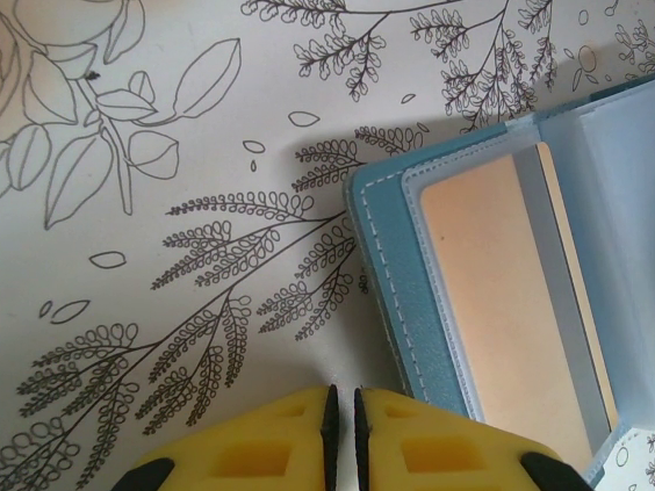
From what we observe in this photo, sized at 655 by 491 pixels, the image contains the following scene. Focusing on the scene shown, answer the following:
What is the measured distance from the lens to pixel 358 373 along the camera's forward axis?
0.328ft

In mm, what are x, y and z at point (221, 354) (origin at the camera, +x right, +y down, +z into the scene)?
(-20, 21, 87)

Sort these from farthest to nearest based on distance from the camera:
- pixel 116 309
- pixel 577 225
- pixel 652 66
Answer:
pixel 652 66
pixel 577 225
pixel 116 309

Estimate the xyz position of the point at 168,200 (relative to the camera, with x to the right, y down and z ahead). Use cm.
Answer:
(-2.9, -0.8, 8.4)

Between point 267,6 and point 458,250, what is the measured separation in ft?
0.216

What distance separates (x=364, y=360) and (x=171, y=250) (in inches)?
1.87

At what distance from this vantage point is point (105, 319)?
0.257 ft

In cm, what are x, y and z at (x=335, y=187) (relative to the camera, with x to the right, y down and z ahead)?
(0.2, -1.3, 10.0)

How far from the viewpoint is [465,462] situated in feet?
0.226

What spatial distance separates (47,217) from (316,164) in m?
0.051

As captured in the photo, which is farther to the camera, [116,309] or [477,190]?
[477,190]

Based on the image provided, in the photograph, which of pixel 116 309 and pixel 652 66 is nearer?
pixel 116 309

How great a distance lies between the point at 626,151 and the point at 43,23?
0.151m

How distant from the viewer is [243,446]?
7.1 centimetres

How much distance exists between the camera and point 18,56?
7.5cm

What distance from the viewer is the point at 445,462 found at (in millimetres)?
60

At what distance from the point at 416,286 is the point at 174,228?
0.048 m

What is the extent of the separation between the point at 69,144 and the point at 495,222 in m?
0.089

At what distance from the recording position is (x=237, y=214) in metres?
0.090

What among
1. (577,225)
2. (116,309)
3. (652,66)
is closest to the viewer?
(116,309)

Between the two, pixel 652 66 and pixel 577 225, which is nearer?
pixel 577 225

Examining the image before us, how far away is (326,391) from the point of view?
3.55 inches

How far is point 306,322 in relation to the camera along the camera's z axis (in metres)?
0.095
